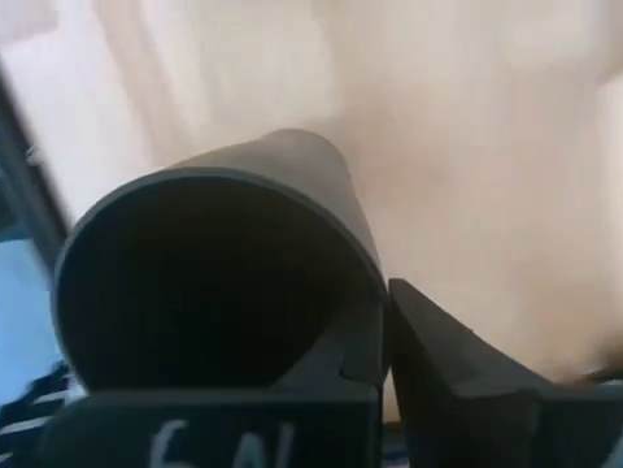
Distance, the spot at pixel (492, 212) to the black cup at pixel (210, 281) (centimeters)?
around 16.5 cm
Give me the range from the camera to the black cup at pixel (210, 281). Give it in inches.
around 6.3 in
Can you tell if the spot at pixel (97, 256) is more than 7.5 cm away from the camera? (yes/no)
yes
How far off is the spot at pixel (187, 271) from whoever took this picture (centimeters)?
around 15.1 cm
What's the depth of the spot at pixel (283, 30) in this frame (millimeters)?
around 228 mm
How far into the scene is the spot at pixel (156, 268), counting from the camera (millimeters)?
around 139 mm
